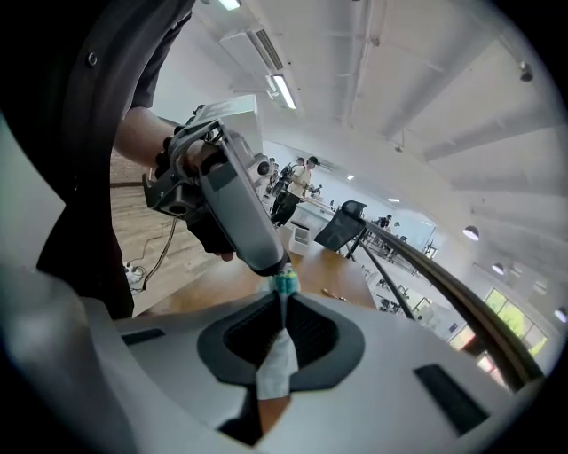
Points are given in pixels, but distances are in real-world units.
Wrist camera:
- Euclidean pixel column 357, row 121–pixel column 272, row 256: 4.54 meters
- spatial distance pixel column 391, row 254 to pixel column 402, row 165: 2.96 meters
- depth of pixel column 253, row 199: 0.10 meters
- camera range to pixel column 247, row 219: 0.10 meters
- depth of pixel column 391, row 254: 3.84 meters
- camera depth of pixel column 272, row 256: 0.10 meters
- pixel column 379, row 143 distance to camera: 3.06 meters
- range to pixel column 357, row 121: 2.93 meters
